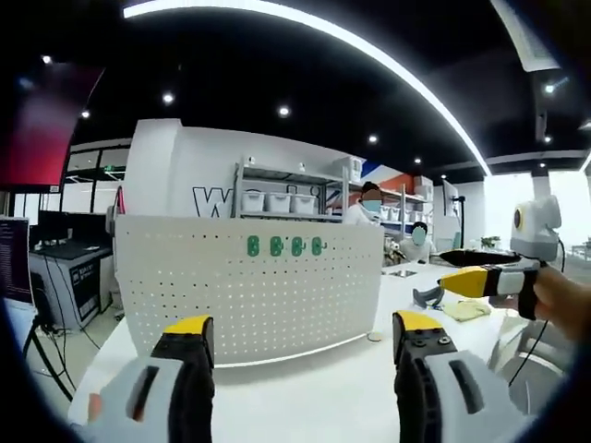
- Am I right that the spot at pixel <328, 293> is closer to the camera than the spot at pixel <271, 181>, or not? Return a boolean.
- True
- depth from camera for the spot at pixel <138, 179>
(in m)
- 1.84 m.
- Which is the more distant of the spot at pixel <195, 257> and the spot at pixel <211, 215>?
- The spot at pixel <211, 215>.
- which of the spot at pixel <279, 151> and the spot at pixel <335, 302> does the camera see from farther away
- The spot at pixel <279, 151>.
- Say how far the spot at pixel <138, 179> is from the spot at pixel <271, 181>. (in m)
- 1.98 m.
